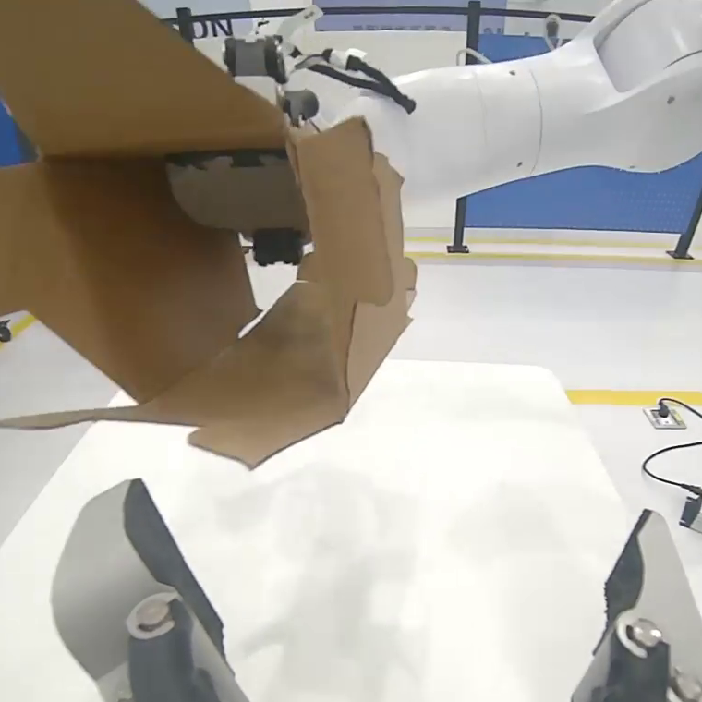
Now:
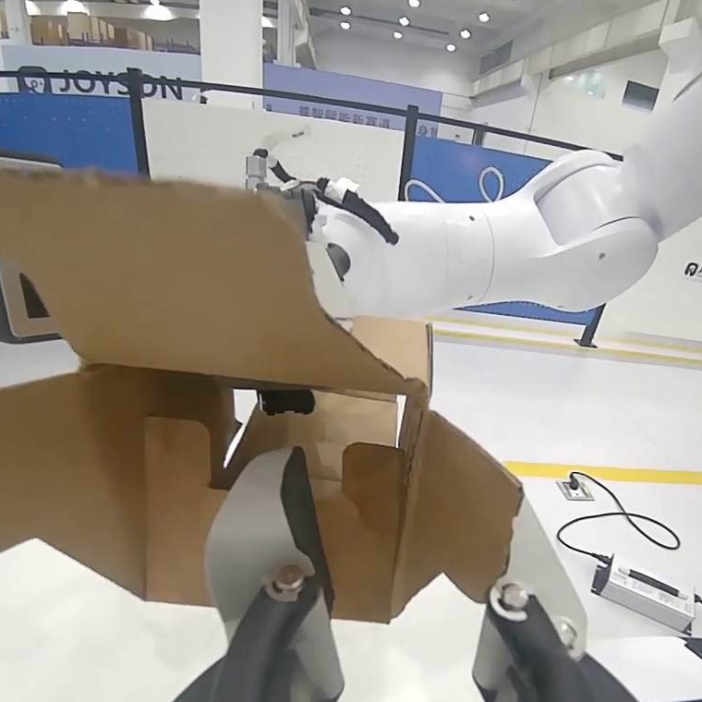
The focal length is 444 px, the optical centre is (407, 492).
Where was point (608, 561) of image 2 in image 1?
[700, 492]
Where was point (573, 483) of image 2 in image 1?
[662, 410]
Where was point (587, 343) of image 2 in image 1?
[682, 254]
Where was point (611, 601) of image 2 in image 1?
[701, 534]
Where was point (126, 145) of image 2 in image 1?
hidden
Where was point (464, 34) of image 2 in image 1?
out of view
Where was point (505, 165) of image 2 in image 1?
hidden
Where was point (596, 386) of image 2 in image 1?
[691, 303]
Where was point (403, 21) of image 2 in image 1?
out of view
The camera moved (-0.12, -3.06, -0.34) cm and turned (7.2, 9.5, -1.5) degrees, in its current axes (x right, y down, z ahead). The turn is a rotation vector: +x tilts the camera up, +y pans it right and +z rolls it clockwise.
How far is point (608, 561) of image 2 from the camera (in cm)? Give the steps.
In image 1: (700, 492)
Lens distortion: too large to triangulate
Estimated depth ≈ 137.4 cm
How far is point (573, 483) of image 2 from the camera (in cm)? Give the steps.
In image 1: (662, 410)
Lens distortion: small
Without the rotation = (662, 410) rotated by (-7.2, -9.5, 1.5) degrees = (570, 476)
Parallax in y = 476 - 483 = -7 px, too small to triangulate
Estimated depth ≈ 177.4 cm
